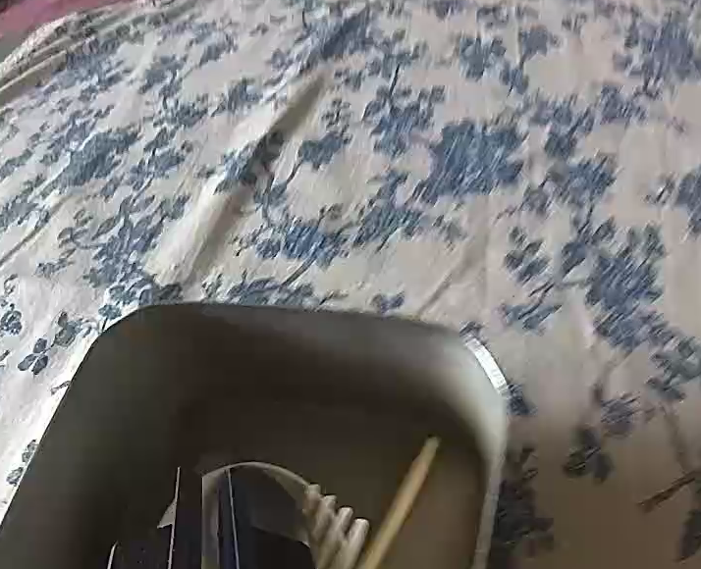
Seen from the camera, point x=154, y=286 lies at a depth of 0.257m.
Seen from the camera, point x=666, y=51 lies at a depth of 0.337m.
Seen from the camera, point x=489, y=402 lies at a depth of 0.146m.
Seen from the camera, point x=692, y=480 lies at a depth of 0.168m.
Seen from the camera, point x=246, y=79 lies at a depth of 0.377m.
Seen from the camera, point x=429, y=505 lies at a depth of 0.174m.
